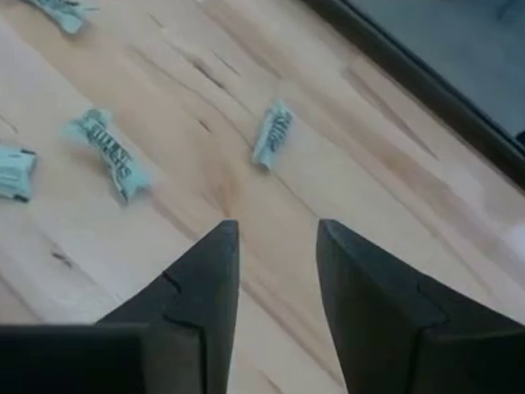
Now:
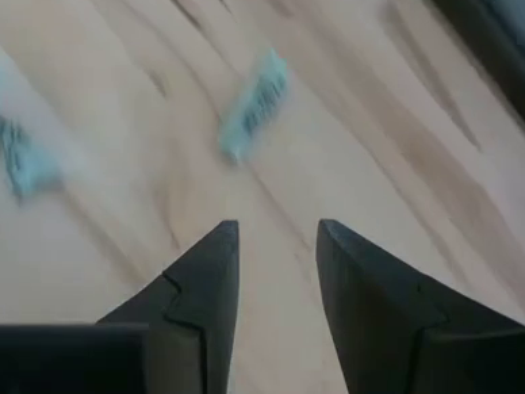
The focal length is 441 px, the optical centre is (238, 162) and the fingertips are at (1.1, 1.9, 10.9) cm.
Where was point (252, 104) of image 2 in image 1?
[271, 131]
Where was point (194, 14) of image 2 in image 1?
[219, 81]
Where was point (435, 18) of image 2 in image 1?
[382, 75]
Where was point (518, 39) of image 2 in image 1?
[448, 86]
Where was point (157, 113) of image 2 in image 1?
[207, 143]
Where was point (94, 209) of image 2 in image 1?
[175, 208]
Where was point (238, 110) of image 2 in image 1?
[263, 136]
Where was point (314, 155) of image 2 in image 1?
[320, 166]
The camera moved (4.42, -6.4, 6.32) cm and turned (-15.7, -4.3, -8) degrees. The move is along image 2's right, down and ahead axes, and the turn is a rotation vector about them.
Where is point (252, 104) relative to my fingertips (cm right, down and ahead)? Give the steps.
Match in image 1: (271, 131)
Lens distortion: small
Corrected for the turn = (271, 131) rotated by (15.7, 4.3, 8) degrees = (321, 11)
Shift in y = 11 - 104 = -93 px
Pixels from centre = 11 - 162 = -151 px
Depth = (focal length * move down - pixels from centre * move ahead) / shift = (441 * (-6.4) - (-151) * 6.32) / (-93) = (-2822.4 - (-954.32)) / (-93) = -1868.08 / (-93) = 20.1 cm
Right of the camera = (x - centre x) * depth / focal length = (252 - 238) * 20.1 / 441 = 0.6 cm
Down from the camera = (y - centre y) * depth / focal length = (104 - 162) * 20.1 / 441 = -2.6 cm
From the fingertips = (right, down, depth) - fingertips = (0.6, -2.6, 20.1) - (1.1, 1.9, 10.9) = (-0.5, -4.5, 9.2) cm
Between the fingers? no
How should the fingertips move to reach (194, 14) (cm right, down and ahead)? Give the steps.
Match in image 1: (219, 81)
Lens distortion: small
Corrected for the turn = (219, 81) rotated by (15.7, 4.3, 8) degrees = (274, -54)
Shift in x = 274 - 194 = 80 px
Pixels from centre = 274 - 238 = 36 px
Depth = (focal length * move right - pixels from centre * move ahead) / shift = (441 * 4.42 - 36 * 6.32) / 80 = (1949.22 - 227.52) / 80 = 1721.7 / 80 = 21.5 cm
Right of the camera = (x - centre x) * depth / focal length = (194 - 238) * 21.5 / 441 = -2.1 cm
Down from the camera = (y - centre y) * depth / focal length = (14 - 162) * 21.5 / 441 = -7.2 cm
From the fingertips = (right, down, depth) - fingertips = (-2.1, -7.2, 21.5) - (1.1, 1.9, 10.9) = (-3.2, -9.1, 10.6) cm
Between the fingers? no
